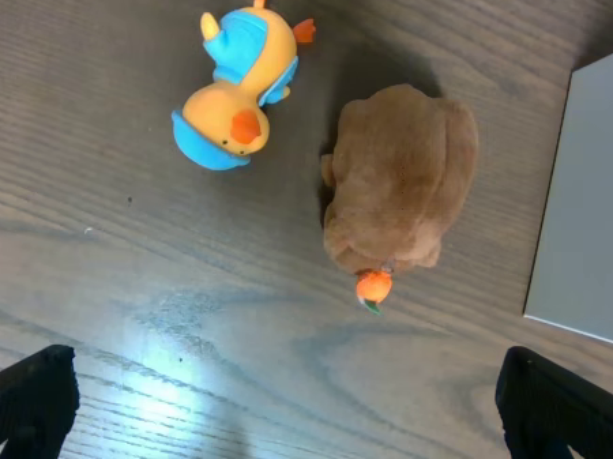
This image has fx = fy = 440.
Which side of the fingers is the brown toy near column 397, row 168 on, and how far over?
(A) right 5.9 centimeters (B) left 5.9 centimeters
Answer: A
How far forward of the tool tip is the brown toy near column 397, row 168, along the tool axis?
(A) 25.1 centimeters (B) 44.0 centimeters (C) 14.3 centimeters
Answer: C
